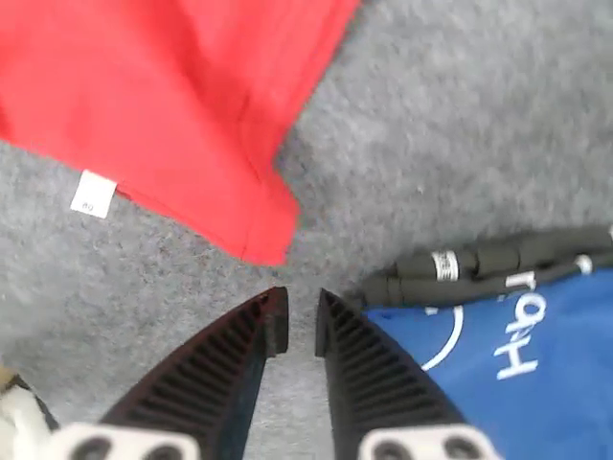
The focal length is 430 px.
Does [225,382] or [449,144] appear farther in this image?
[449,144]

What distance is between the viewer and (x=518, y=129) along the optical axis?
0.188m

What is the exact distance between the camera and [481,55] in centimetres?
17.7

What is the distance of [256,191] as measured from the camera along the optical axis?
0.628 ft

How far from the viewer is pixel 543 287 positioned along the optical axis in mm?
199

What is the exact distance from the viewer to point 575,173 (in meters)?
0.197

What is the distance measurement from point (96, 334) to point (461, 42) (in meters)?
0.224

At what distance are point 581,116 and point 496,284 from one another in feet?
0.267

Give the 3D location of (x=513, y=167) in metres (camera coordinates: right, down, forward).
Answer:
(0.090, -0.028, 0.195)

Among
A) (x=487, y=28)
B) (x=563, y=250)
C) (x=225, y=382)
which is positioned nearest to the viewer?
(x=225, y=382)

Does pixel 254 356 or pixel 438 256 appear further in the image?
pixel 438 256

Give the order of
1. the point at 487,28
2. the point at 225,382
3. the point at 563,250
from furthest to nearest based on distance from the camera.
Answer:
the point at 563,250 → the point at 487,28 → the point at 225,382

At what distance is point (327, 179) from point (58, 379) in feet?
0.606

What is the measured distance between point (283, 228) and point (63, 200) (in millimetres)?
101

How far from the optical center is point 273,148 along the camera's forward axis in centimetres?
18.9

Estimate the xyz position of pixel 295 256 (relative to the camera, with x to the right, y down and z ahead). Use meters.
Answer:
(-0.009, 0.013, 0.211)

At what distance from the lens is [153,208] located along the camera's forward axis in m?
0.198

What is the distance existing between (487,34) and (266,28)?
8.8 cm

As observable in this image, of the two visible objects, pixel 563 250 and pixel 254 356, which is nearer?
pixel 254 356

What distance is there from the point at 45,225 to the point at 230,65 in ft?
0.380

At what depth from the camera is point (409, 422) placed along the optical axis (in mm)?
83

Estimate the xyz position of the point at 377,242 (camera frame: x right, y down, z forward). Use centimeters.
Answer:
(3.1, 0.6, 20.9)

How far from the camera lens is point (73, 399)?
0.242 meters
